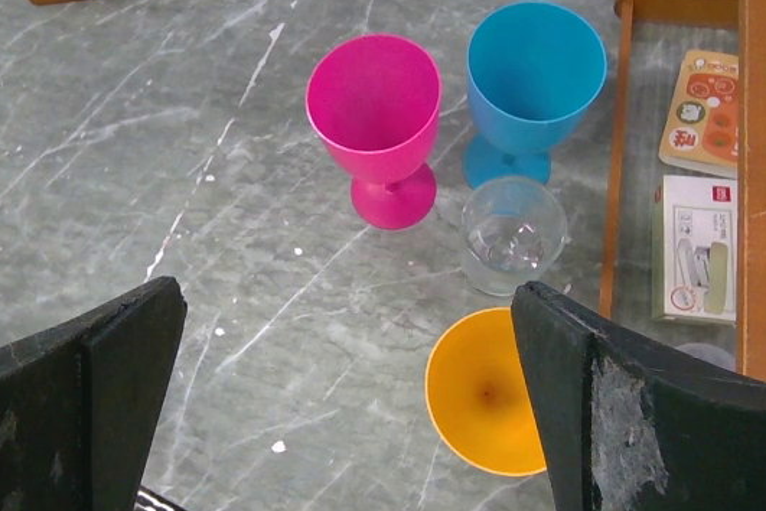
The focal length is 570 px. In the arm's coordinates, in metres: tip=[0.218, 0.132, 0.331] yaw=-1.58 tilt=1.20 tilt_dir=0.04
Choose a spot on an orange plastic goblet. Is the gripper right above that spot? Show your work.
Orange plastic goblet: at (485, 410)
Going straight down, the gripper lands at: (414, 367)
Gap right in the image ≈ 0.050 m
Gap up in the image ≈ -0.033 m
Image right, in the arm's axes = (cos(yaw), sin(yaw)) = (cos(-1.58), sin(-1.58)) = (-0.009, -1.000)
Image up, in the arm's axes = (-sin(yaw), cos(yaw)) = (1.000, -0.009)
Move = gap right × image right + gap up × image up = 0.050 × (-0.009, -1.000) + (-0.033) × (1.000, -0.009) = (-0.033, -0.050) m
Goal = tip + move = (0.218, 0.132) + (-0.033, -0.050) = (0.185, 0.082) m
Length of the move = √((-0.033)² + (-0.050)²) = 0.060 m
Lined up (within 0.02 m)? 0.060 ≥ 0.02, so no
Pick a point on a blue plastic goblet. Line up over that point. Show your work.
Blue plastic goblet: at (535, 67)
Going straight down, the gripper lands at: (414, 367)
Gap right in the image ≈ 0.095 m
Gap up in the image ≈ 0.197 m
Image right, in the arm's axes = (cos(yaw), sin(yaw)) = (cos(-1.58), sin(-1.58)) = (-0.009, -1.000)
Image up, in the arm's axes = (-sin(yaw), cos(yaw)) = (1.000, -0.009)
Move = gap right × image right + gap up × image up = 0.095 × (-0.009, -1.000) + 0.197 × (1.000, -0.009) = (0.196, -0.097) m
Goal = tip + move = (0.218, 0.132) + (0.196, -0.097) = (0.414, 0.035) m
Length of the move = √(0.196² + (-0.097)²) = 0.219 m
Lined up to begin with (within 0.02 m)? 0.219 ≥ 0.02, so no
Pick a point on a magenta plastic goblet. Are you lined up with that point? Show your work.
Magenta plastic goblet: at (374, 110)
Going straight down, the gripper lands at: (414, 367)
Gap right in the image ≈ -0.020 m
Gap up in the image ≈ 0.172 m
Image right, in the arm's axes = (cos(yaw), sin(yaw)) = (cos(-1.58), sin(-1.58)) = (-0.009, -1.000)
Image up, in the arm's axes = (-sin(yaw), cos(yaw)) = (1.000, -0.009)
Move = gap right × image right + gap up × image up = -0.020 × (-0.009, -1.000) + 0.172 × (1.000, -0.009) = (0.172, 0.018) m
Goal = tip + move = (0.218, 0.132) + (0.172, 0.018) = (0.390, 0.150) m
Length of the move = √(0.172² + 0.018²) = 0.173 m
Lined up (within 0.02 m)? 0.173 ≥ 0.02, so no
